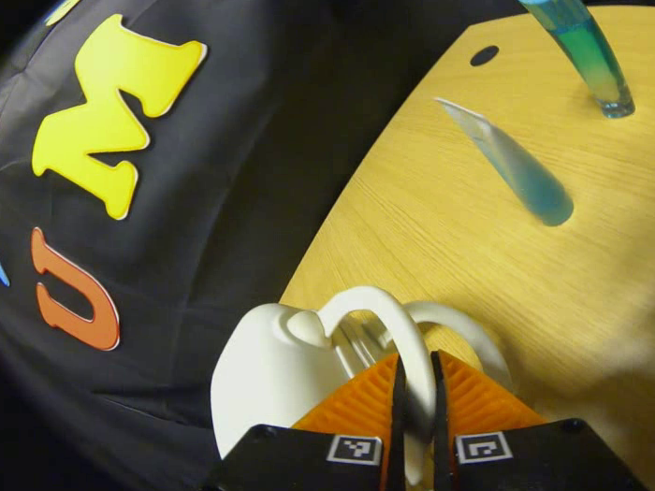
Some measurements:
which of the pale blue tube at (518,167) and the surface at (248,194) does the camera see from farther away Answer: The surface at (248,194)
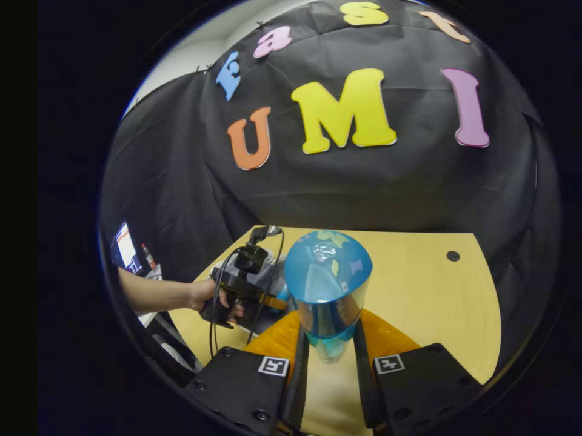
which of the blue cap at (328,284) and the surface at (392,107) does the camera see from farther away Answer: The surface at (392,107)
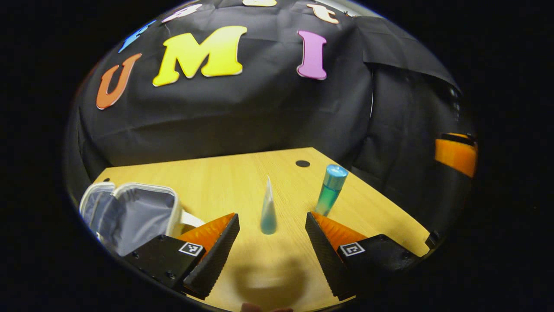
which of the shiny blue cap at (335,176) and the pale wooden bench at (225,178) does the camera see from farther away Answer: The pale wooden bench
